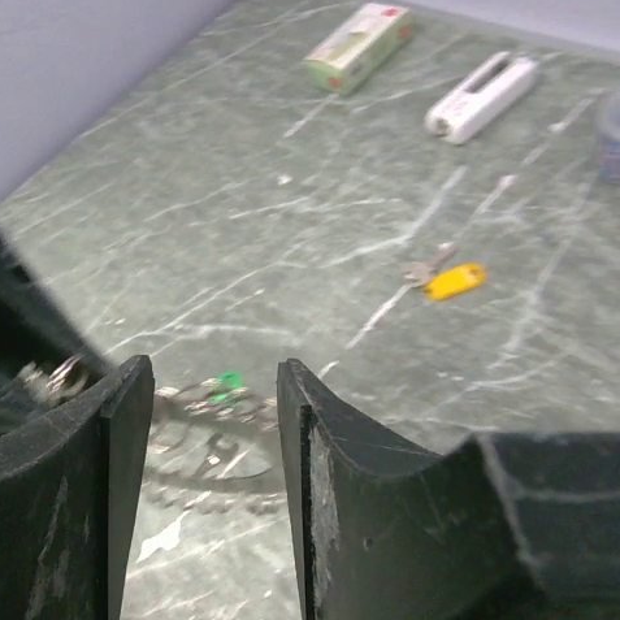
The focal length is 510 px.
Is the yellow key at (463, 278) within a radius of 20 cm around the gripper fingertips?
No

